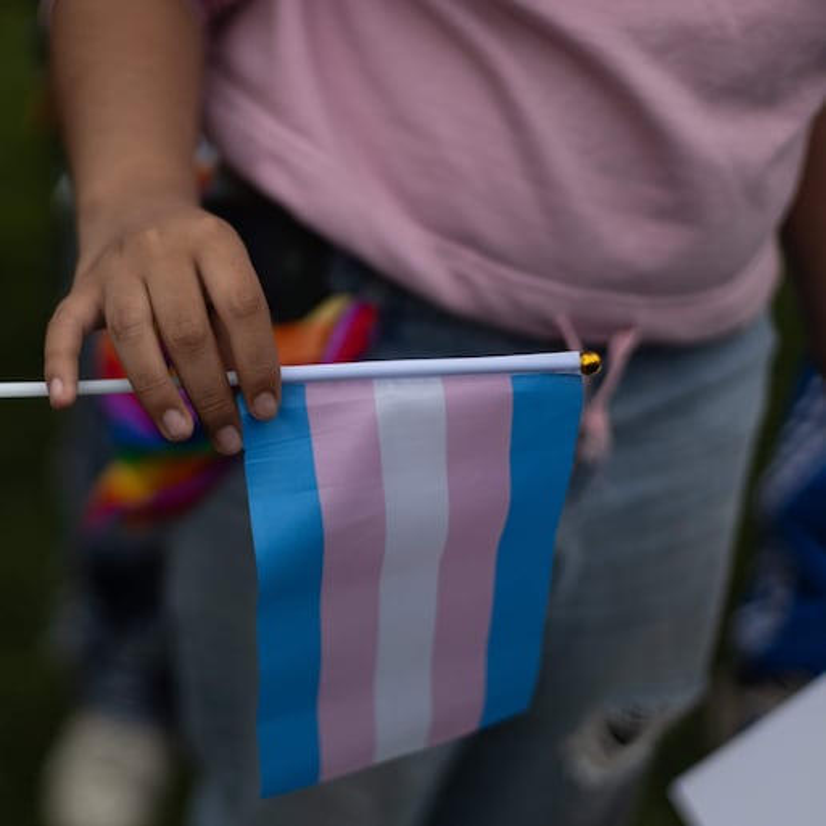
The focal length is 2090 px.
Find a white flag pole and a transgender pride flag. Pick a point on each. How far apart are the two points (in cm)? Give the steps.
White flag pole: at (292, 377), depth ≈ 81.1 cm
Transgender pride flag: at (400, 561), depth ≈ 86.5 cm
Offset in the image plane ≈ 8.9 cm
Depth offset = 86.5 − 81.1 = 5.4 cm
Straight-line distance = √(offset in the image plane² + depth offset²) = √(8.9² + 5.4²) = 10.4 cm
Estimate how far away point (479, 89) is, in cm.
87.2
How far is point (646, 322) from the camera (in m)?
0.912
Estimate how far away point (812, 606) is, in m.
1.269
